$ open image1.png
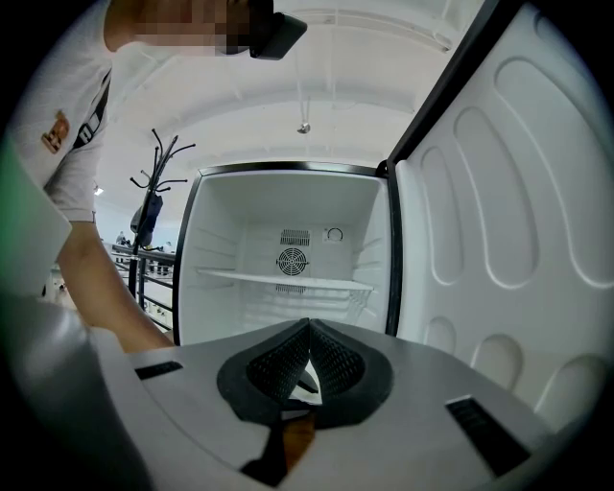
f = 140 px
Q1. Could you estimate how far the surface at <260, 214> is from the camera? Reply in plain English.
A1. Measured from the camera, the surface at <260, 214> is 41.4 cm away.

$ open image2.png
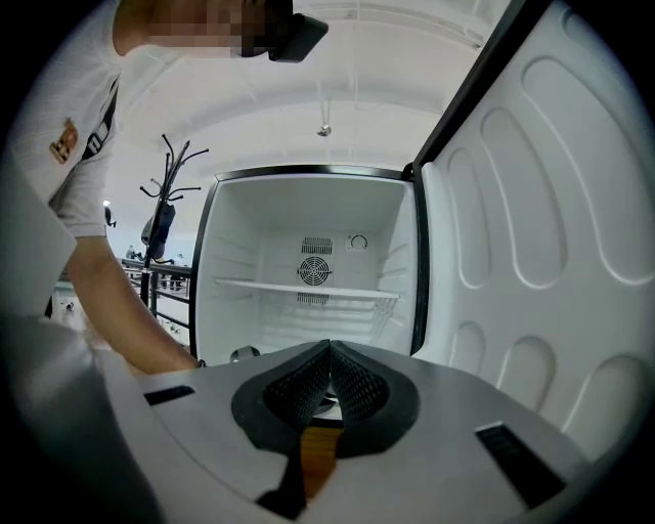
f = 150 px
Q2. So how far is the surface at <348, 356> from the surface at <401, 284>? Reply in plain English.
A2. The distance of the surface at <348, 356> from the surface at <401, 284> is about 21.6 cm.

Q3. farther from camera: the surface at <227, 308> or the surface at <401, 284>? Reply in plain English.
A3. Of the two, the surface at <227, 308> and the surface at <401, 284>, the farther is the surface at <227, 308>.

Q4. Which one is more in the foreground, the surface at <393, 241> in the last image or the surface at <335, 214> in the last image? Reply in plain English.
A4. In the depth comparison of the surface at <393, 241> in the last image and the surface at <335, 214> in the last image, the closer one is the surface at <393, 241> in the last image.

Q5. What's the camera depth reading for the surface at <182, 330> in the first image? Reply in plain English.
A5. Measured from the camera, the surface at <182, 330> in the first image is 22.3 cm away.

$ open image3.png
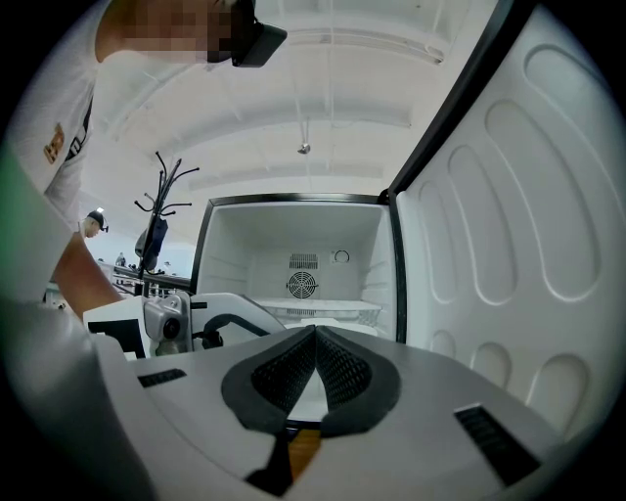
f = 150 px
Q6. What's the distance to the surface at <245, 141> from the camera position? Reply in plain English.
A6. The surface at <245, 141> has a depth from the camera of 241.8 cm.

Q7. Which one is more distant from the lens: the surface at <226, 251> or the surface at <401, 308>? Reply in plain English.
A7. From the camera's viewpoint, the farther of the surface at <226, 251> and the surface at <401, 308> is the surface at <226, 251>.

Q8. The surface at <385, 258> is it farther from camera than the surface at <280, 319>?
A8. No

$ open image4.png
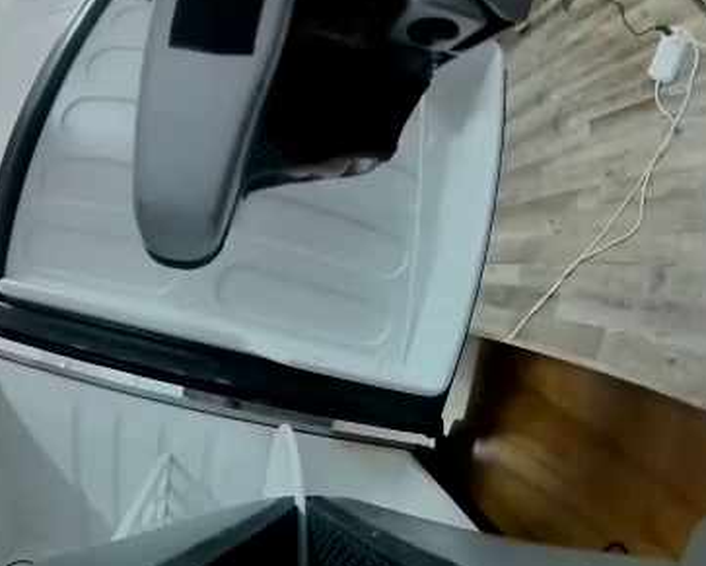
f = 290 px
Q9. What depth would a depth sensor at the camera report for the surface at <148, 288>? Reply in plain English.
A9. The camera sees the surface at <148, 288> at a depth of 20.3 cm.

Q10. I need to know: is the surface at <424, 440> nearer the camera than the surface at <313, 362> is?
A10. No

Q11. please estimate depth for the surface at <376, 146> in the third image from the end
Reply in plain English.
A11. The range from the camera to the surface at <376, 146> in the third image from the end is 260.7 cm.

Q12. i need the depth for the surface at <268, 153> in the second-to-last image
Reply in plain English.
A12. The surface at <268, 153> in the second-to-last image is at a depth of 275.3 cm.

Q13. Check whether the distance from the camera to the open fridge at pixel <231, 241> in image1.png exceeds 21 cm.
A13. Yes

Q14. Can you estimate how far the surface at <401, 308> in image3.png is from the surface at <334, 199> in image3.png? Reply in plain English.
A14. As the crow flies, the surface at <334, 199> in image3.png to the surface at <401, 308> in image3.png is 23.5 cm.

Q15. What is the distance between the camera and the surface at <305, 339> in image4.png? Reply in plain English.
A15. The distance between the lens and the surface at <305, 339> in image4.png is 21.8 cm.

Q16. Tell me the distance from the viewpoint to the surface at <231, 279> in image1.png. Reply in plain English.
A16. The camera is separated from the surface at <231, 279> in image1.png by 41.3 cm.

